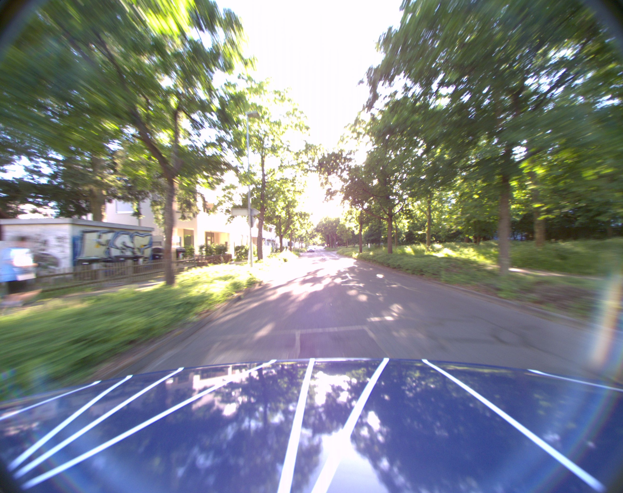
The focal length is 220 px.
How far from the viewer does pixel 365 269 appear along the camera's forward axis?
1493cm

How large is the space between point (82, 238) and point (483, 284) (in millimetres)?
16742

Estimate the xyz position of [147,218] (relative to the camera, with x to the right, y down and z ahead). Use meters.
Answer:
(-17.26, -3.18, 22.85)

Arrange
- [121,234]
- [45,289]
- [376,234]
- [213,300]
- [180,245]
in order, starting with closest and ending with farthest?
[213,300], [45,289], [121,234], [180,245], [376,234]

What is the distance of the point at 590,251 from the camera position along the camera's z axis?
10781 millimetres

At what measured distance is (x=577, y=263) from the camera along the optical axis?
8.94 m

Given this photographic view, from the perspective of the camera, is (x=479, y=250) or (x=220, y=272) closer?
(x=220, y=272)

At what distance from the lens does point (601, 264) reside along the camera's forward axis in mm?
8699

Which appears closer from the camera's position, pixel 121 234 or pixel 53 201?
pixel 121 234

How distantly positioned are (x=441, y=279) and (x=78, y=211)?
2450cm

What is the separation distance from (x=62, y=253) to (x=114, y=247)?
2169 mm

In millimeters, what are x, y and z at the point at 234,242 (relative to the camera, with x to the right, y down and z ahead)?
(-11730, -969, 32712)

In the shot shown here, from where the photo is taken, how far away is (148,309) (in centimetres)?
432

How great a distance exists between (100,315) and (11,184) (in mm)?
16997

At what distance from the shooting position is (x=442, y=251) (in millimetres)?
19584

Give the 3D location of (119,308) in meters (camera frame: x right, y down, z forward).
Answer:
(-3.96, 1.21, 4.49)

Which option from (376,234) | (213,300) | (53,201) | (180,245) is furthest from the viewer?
(376,234)

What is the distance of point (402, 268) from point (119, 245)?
15.5 m

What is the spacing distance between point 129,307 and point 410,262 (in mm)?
11391

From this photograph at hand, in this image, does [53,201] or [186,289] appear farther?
[53,201]

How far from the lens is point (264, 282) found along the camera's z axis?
33.4 ft

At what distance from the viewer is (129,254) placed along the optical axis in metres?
12.6

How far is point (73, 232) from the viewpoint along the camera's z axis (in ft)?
31.9
